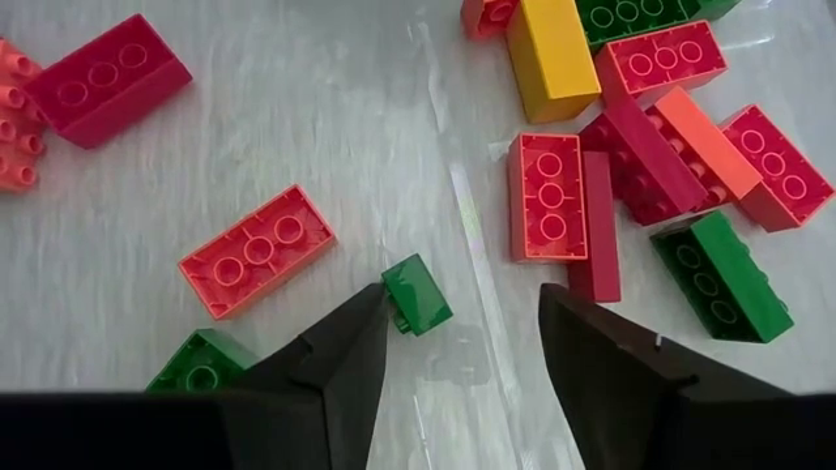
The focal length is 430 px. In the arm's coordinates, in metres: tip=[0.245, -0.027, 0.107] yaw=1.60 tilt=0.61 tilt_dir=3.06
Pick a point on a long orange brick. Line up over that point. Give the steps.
Long orange brick: at (257, 248)
Spot straight below the gripper: (429, 320)
Error right in the image ~ -0.078 m
Error up in the image ~ 0.032 m
Image right, in the arm's axes = (cos(yaw), sin(yaw)) = (cos(1.60), sin(1.60)) = (-0.029, 1.000)
Image up, in the arm's axes = (-sin(yaw), cos(yaw)) = (-1.000, -0.029)
Move = error right * image right + error up * image up = -0.078 * (-0.029, 1.000) + 0.032 * (-1.000, -0.029) = (-0.030, -0.079) m
New position = tip + move = (0.245, -0.027) + (-0.030, -0.079) = (0.215, -0.106) m
Distance to move = sqrt((-0.030)**2 + (-0.079)**2) = 0.085 m
Lined up before the move (within 0.02 m)? 0.085 >= 0.02, so no
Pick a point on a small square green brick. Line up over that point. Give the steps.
Small square green brick: at (416, 294)
Spot straight below the gripper: (429, 320)
Error right in the image ~ -0.006 m
Error up in the image ~ 0.011 m
Image right, in the arm's axes = (cos(yaw), sin(yaw)) = (cos(1.60), sin(1.60)) = (-0.029, 1.000)
Image up, in the arm's axes = (-sin(yaw), cos(yaw)) = (-1.000, -0.029)
Move = error right * image right + error up * image up = -0.006 * (-0.029, 1.000) + 0.011 * (-1.000, -0.029) = (-0.011, -0.006) m
New position = tip + move = (0.245, -0.027) + (-0.011, -0.006) = (0.234, -0.033) m
Distance to move = sqrt((-0.011)**2 + (-0.006)**2) = 0.013 m
Lined up before the move (within 0.02 m)? 0.013 < 0.02, so yes
